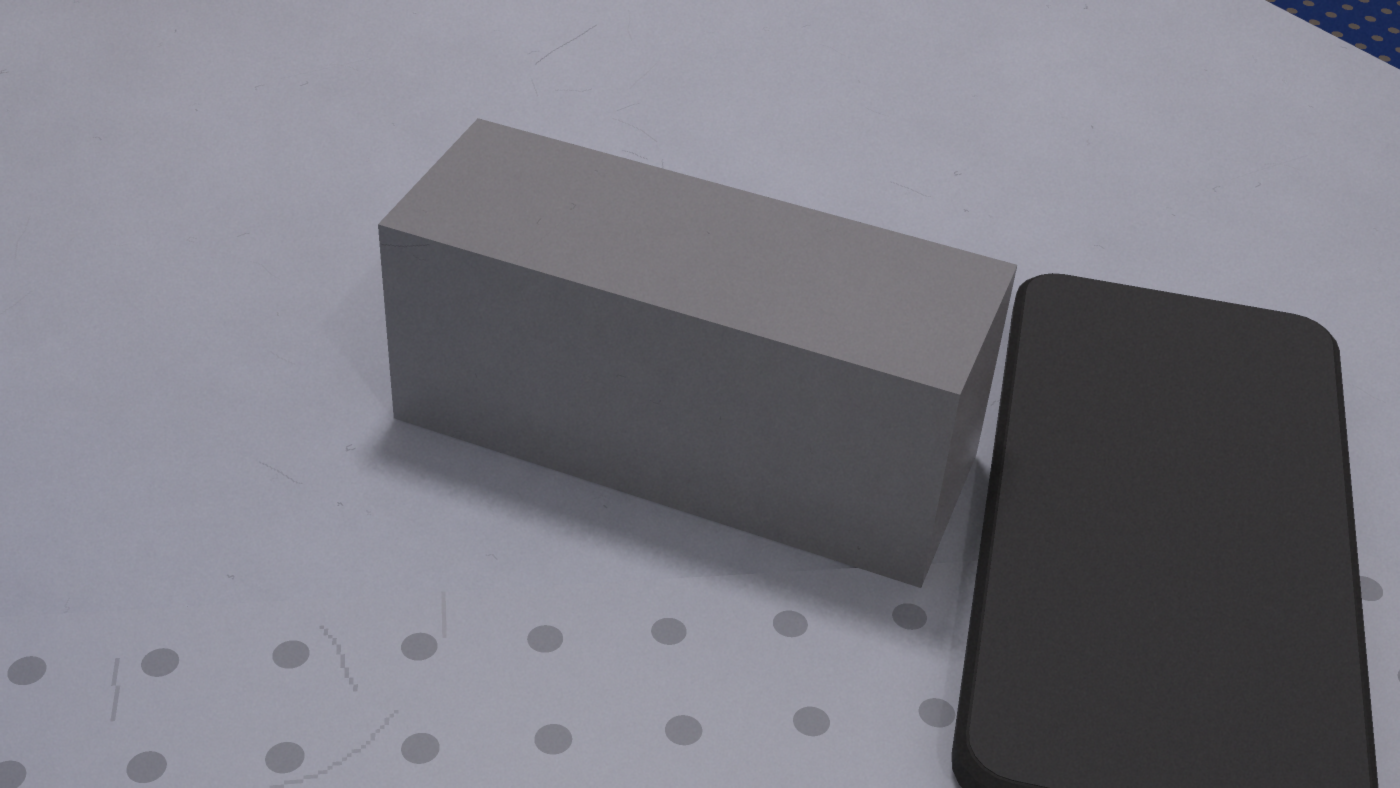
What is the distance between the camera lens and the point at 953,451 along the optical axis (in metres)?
0.316

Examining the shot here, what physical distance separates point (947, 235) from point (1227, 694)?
0.484 ft

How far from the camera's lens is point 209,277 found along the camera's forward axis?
39.2 cm

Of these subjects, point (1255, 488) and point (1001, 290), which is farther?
point (1255, 488)

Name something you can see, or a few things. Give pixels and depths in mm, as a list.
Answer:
- block [693, 344]: 316 mm

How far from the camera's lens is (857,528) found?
329 mm

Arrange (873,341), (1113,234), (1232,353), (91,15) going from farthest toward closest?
1. (91,15)
2. (1113,234)
3. (1232,353)
4. (873,341)

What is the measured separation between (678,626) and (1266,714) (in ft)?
0.340

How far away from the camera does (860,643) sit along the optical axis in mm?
321

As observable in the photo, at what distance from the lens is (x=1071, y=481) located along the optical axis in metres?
0.344

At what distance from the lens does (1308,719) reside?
303 millimetres

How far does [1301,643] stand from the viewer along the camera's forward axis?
1.037 feet

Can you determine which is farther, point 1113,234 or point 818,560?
point 1113,234

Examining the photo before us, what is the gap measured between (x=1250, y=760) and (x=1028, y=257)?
15.1 cm

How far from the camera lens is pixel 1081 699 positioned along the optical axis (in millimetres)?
304

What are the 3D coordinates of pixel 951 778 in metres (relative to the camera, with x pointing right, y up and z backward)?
(0.043, -0.065, -0.300)

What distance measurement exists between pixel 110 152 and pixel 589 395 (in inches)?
6.41

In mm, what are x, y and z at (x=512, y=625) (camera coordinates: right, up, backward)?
(-34, -42, -320)
